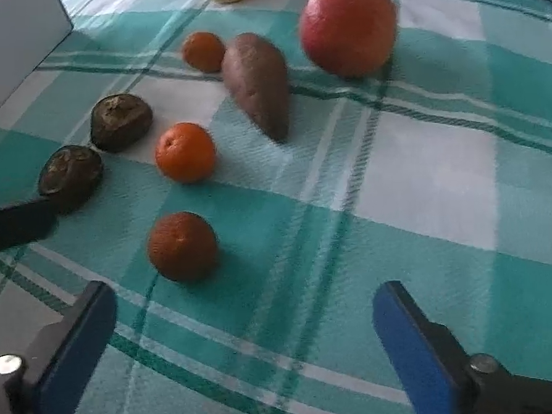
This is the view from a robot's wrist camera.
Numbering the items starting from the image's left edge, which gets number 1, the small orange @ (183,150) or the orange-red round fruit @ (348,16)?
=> The small orange.
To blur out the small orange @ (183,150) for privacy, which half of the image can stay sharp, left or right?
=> Right.
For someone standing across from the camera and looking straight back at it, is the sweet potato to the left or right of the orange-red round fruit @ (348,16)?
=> Right.
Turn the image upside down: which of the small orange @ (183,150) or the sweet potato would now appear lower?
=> The sweet potato.
